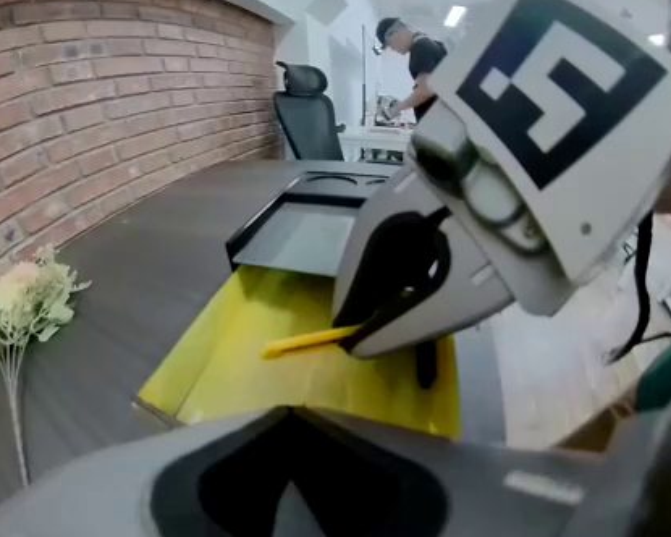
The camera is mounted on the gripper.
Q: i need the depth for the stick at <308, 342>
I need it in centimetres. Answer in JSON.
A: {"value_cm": 14.4}
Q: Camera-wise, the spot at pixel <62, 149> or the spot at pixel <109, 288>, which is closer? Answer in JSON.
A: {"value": "spot at pixel <109, 288>"}
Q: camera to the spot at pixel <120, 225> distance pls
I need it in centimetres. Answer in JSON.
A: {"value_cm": 42.2}
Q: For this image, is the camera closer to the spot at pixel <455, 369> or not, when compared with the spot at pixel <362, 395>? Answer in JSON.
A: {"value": true}
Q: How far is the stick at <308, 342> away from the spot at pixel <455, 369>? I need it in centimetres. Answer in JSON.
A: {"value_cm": 9.7}
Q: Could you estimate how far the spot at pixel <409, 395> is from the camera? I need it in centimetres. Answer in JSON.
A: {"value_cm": 17.9}
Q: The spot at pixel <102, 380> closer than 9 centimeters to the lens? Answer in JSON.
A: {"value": false}
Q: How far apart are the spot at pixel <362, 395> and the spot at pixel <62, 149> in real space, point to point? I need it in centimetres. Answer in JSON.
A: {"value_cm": 73.7}
